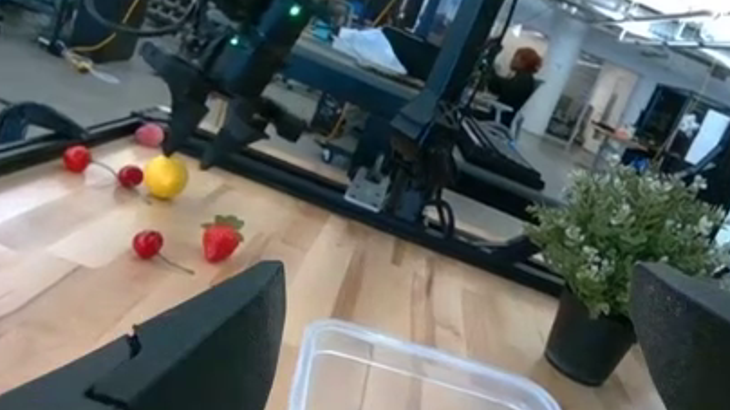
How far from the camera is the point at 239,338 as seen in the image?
8.5 centimetres

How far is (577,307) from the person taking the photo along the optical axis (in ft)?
1.74

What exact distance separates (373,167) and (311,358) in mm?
545

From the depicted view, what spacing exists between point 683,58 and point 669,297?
15.908 feet

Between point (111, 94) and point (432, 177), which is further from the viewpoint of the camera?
point (111, 94)

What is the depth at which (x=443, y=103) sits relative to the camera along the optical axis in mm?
714

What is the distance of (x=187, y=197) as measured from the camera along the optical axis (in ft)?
2.12

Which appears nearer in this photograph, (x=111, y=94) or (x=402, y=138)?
(x=402, y=138)

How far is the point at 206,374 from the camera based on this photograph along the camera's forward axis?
75 millimetres

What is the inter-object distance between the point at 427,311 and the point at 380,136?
410 mm

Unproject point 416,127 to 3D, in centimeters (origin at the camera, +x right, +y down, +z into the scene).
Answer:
(6.5, -9.7, 72.5)

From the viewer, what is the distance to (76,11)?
3635mm

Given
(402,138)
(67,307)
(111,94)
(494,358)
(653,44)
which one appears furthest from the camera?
(653,44)

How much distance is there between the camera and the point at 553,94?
4446 millimetres

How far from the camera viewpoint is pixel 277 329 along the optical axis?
102 mm

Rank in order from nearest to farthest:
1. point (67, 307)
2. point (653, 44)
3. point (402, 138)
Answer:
1. point (67, 307)
2. point (402, 138)
3. point (653, 44)

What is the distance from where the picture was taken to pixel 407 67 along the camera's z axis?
3.838 feet

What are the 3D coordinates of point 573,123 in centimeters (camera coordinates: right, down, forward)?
(160.3, -62.4, 436.3)

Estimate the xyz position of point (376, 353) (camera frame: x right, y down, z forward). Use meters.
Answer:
(0.008, 0.098, 0.391)

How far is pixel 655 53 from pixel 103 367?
486.5cm

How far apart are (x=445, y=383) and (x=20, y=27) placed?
13.982ft

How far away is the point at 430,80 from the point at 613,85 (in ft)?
13.53

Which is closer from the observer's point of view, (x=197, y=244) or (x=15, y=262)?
(x=15, y=262)
